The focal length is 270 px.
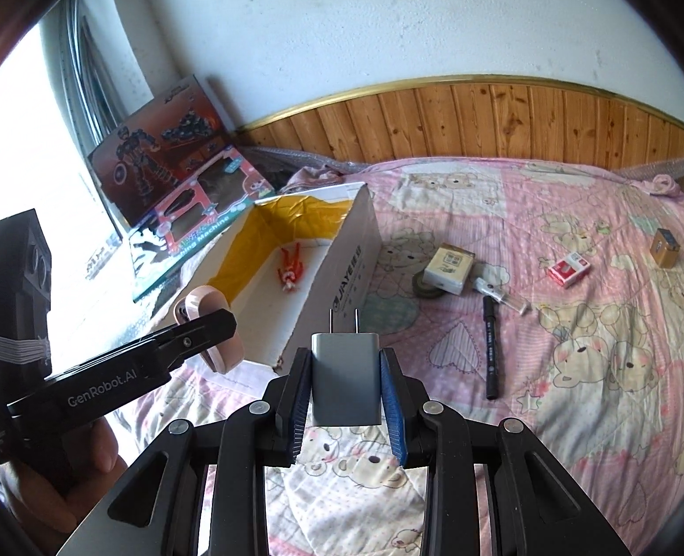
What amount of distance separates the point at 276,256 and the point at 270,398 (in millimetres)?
467

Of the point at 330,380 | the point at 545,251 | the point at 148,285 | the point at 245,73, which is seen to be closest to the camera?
the point at 330,380

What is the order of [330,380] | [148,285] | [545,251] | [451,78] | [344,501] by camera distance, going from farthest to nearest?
[148,285] → [451,78] → [545,251] → [344,501] → [330,380]

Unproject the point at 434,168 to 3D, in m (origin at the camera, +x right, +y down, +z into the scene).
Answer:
(0.230, -0.275, 0.612)

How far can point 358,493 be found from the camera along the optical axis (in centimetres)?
20.4

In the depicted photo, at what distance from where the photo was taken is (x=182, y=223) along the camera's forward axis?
26.17 inches

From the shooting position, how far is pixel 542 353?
0.238 metres

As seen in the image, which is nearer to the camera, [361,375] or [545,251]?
[361,375]

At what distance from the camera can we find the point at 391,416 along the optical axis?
0.087 m

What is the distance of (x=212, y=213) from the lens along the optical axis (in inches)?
25.78

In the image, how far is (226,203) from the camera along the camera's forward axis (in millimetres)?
662

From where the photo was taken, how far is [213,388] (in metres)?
0.351

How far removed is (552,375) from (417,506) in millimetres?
196

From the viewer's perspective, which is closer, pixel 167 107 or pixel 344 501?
pixel 344 501

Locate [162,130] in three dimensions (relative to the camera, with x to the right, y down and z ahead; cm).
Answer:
(-57.1, -47.4, 63.4)

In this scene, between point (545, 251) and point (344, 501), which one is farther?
point (545, 251)

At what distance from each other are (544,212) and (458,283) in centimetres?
27.8

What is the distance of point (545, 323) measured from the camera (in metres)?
0.264

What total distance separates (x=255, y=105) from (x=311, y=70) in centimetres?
23.3

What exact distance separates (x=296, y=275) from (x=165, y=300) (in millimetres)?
358

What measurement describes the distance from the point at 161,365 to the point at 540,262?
44.3 cm

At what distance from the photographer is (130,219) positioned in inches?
26.63

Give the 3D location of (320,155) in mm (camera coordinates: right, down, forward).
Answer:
(-65, -368, 760)
